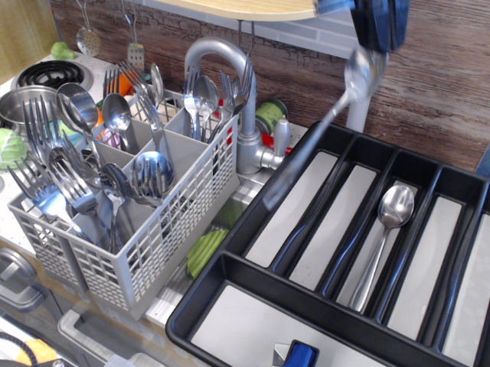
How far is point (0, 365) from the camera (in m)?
0.251
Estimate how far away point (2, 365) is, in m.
0.251
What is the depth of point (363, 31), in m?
0.356
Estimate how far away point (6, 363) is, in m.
0.252
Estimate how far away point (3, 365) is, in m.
0.251
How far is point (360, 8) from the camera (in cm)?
33.4
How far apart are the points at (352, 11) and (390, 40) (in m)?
0.038
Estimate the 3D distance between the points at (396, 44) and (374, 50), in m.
0.020
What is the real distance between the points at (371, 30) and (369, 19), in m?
0.009
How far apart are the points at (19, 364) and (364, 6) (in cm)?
31.3
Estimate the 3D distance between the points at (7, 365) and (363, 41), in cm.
32.1
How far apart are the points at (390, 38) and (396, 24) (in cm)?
1.4
